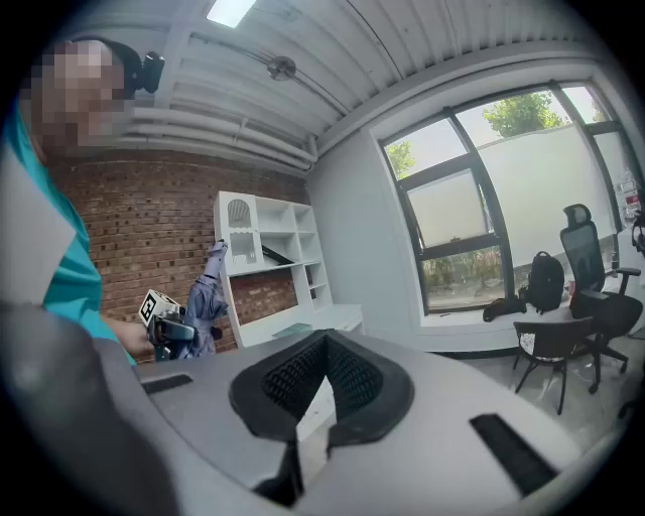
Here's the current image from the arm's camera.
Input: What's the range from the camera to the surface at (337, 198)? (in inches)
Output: 73 in.
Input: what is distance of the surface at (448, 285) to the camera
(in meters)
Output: 1.39 m.
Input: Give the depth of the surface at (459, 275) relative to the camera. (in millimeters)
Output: 1311 mm.
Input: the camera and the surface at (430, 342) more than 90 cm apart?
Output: Yes.
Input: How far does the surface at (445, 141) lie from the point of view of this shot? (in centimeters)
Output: 120 cm.
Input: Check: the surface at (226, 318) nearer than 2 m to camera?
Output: Yes.
